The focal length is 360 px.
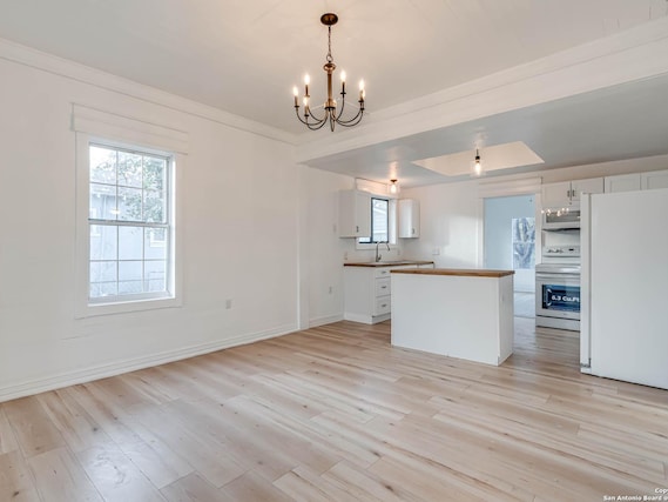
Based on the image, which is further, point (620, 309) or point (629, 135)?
point (629, 135)

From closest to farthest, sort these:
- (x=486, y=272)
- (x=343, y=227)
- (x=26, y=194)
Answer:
(x=26, y=194) → (x=486, y=272) → (x=343, y=227)

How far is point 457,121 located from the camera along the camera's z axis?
135 inches

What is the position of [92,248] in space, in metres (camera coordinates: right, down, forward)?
(-2.23, -0.02, 3.27)

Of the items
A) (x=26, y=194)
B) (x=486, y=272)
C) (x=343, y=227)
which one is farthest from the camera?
(x=343, y=227)

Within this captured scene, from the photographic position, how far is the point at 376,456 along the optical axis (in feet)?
6.53

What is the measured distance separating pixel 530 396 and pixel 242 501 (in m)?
2.29

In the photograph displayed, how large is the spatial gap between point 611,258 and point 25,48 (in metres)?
5.21

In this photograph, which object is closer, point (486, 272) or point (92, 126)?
point (92, 126)

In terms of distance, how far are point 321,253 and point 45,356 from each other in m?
3.55

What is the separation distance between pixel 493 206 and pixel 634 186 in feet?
16.6

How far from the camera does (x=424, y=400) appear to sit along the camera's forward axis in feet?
9.01

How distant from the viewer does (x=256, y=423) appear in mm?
2373

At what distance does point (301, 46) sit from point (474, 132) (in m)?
2.10

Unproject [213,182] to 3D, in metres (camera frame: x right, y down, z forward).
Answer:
(-1.39, -0.78, 4.08)

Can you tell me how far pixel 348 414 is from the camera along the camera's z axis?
2514 millimetres

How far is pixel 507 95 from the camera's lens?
124 inches

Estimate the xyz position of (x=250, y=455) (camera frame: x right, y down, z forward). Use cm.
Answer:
(-47, 114, 200)

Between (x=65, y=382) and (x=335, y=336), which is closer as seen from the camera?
(x=65, y=382)

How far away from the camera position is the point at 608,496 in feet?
5.48

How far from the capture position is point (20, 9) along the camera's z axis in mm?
2373

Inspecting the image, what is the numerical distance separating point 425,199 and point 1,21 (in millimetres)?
6485

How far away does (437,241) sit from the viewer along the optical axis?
7.22 metres
